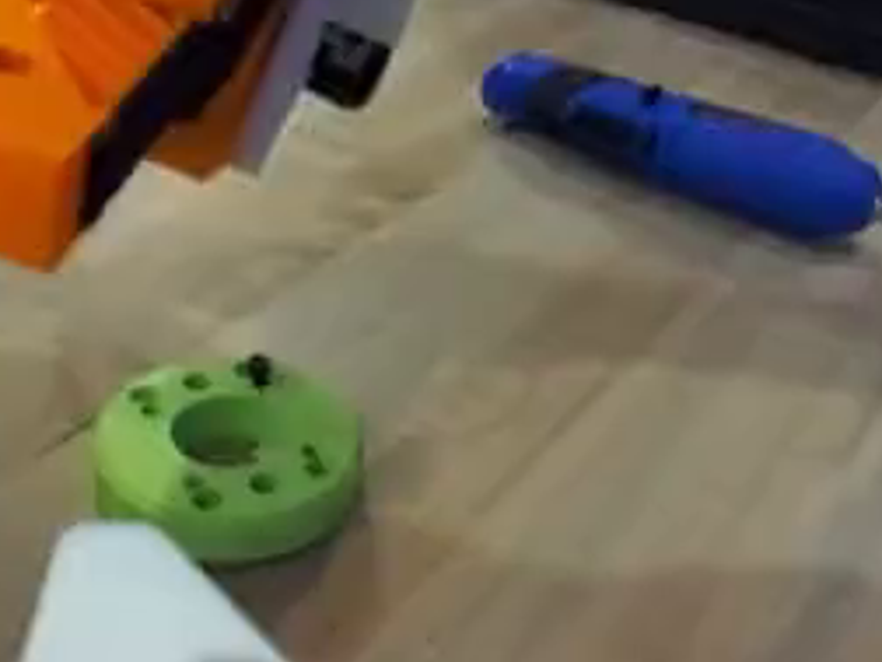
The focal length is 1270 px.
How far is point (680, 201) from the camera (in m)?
0.615
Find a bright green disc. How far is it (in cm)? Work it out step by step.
Pixel: (225, 436)
Edge pixels: (96, 460), (362, 460)
Size in pixels = 362 - 96 = 266 px
Physical size ≈ 8.4 cm
Distance = focal length × physical size / size in pixels = 1270 × 8.4 / 266 = 40.1 cm
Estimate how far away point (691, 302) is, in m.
0.541
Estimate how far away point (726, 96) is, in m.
0.724
